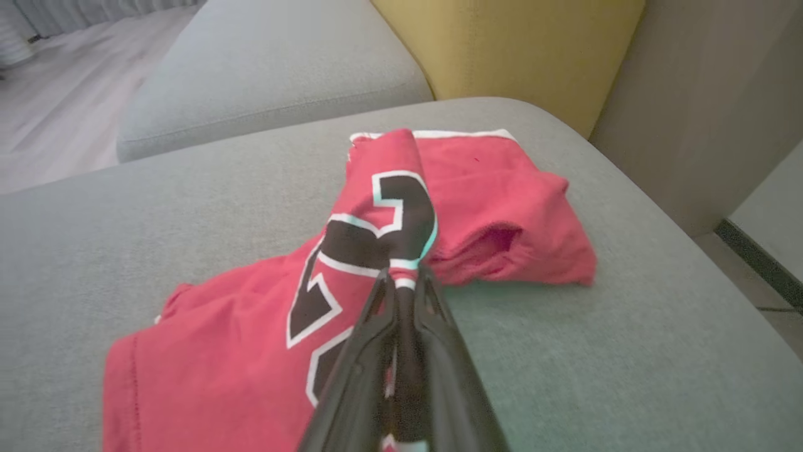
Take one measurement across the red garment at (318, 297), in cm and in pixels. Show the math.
Real size ~ 29.2 cm
Opposite edges: (103, 418), (543, 172)
Size in the image = sqrt((543 - 103)**2 + (418 - 172)**2) = 504 px
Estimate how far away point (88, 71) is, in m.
1.74
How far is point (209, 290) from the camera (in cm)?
18.6
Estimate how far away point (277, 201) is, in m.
0.27
